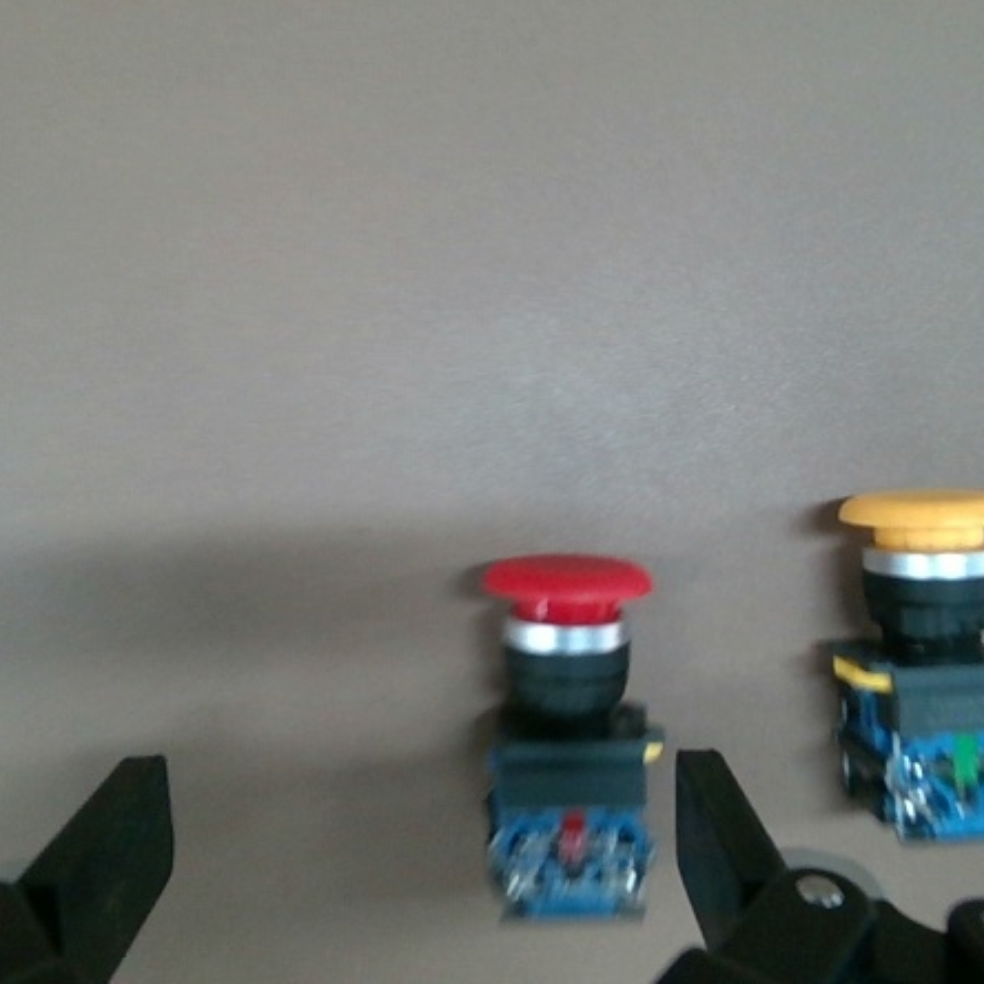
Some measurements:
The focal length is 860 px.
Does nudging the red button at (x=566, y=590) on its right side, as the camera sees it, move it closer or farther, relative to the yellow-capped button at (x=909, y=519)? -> farther
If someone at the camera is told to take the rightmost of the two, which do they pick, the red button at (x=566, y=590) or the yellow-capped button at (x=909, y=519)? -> the yellow-capped button
